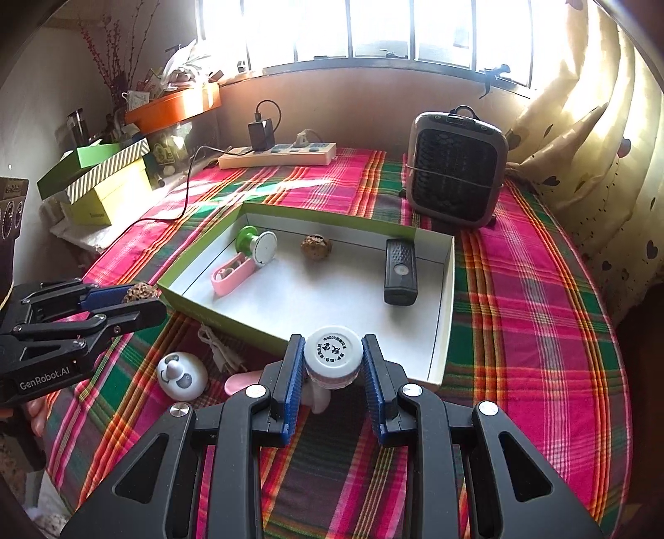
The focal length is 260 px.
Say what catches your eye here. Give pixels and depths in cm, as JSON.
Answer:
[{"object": "white bottle", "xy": [332, 358], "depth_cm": 10.6}]

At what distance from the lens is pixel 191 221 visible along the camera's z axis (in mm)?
339

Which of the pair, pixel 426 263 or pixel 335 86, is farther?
pixel 335 86

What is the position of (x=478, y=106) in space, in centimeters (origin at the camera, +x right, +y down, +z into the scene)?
(31.7, -36.8, 38.6)

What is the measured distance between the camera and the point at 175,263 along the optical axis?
0.212m

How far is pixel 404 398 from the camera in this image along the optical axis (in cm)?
7.4

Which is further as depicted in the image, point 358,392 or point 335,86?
point 335,86

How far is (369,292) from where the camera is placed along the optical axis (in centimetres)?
22.1

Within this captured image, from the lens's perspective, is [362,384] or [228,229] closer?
[362,384]

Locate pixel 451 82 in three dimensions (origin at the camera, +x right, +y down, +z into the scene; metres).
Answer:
(0.256, -0.414, 0.375)

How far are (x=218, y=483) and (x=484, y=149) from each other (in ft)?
1.023

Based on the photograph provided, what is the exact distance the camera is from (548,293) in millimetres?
204

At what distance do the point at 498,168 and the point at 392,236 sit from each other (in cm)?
14.6

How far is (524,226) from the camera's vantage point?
29.4cm

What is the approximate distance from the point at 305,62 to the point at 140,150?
1.411 ft

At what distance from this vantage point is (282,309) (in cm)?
21.4

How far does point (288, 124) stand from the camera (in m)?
0.565

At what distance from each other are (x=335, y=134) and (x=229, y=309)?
51.4 cm
